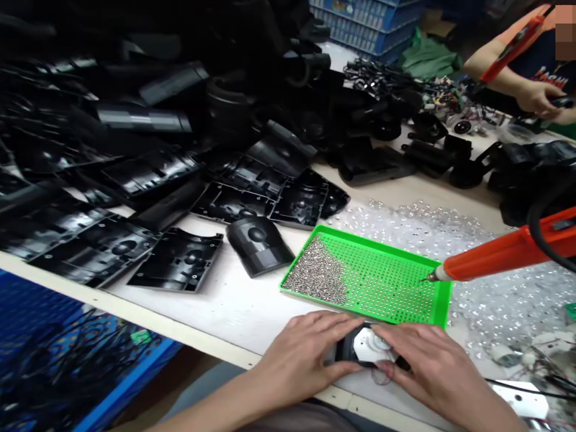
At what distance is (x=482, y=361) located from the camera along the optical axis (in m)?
0.260

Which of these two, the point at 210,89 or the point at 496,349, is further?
the point at 210,89

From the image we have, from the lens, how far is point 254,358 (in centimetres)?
28.0

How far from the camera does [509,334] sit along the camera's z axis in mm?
274

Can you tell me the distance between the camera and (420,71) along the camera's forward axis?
5.559 ft

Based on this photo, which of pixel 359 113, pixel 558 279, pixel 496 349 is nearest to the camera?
pixel 496 349

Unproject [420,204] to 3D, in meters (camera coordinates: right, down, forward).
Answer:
(0.284, -0.035, 0.459)

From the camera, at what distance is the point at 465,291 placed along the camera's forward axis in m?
0.301

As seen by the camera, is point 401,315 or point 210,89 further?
point 210,89

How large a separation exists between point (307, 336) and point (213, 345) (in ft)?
0.402

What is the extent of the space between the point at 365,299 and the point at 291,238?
179mm

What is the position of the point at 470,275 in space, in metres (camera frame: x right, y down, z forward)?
(0.159, 0.068, 0.169)

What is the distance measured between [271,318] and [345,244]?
184mm

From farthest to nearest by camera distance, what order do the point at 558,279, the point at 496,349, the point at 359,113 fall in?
the point at 359,113, the point at 558,279, the point at 496,349

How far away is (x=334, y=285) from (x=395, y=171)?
345 millimetres

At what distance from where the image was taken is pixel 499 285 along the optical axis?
11.71 inches

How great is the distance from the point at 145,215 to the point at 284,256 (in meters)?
0.194

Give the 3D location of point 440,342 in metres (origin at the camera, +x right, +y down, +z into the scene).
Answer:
(0.164, 0.183, 0.206)

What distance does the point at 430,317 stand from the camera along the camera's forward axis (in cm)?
29.8

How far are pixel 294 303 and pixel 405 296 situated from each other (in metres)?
0.173

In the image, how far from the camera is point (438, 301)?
0.305 metres

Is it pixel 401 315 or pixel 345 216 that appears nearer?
pixel 401 315

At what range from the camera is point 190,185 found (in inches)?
15.98
